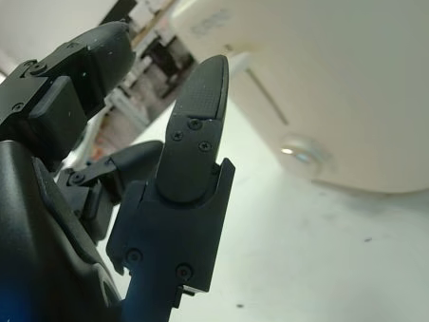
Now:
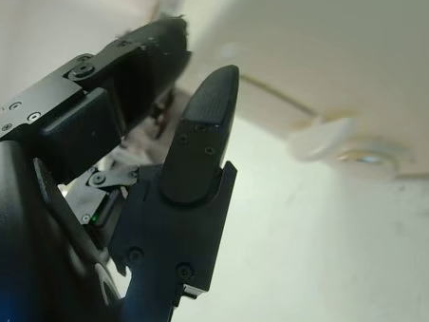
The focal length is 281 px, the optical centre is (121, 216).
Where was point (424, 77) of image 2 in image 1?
[359, 97]
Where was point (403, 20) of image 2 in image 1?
[357, 41]
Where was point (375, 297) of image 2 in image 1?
[266, 268]
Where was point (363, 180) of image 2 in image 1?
[299, 180]
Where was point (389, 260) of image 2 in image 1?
[288, 244]
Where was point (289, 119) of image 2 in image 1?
[254, 102]
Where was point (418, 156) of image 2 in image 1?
[338, 166]
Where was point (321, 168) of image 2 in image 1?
[275, 161]
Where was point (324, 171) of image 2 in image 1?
[276, 164]
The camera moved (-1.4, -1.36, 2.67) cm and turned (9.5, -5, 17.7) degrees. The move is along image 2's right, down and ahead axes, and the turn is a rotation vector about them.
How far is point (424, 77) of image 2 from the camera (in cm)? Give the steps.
In image 1: (359, 97)
Lens distortion: too large to triangulate
Depth by eye ≈ 10.4 cm
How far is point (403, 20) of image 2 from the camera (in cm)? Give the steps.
In image 1: (357, 41)
Lens distortion: too large to triangulate
Depth by eye ≈ 9.4 cm
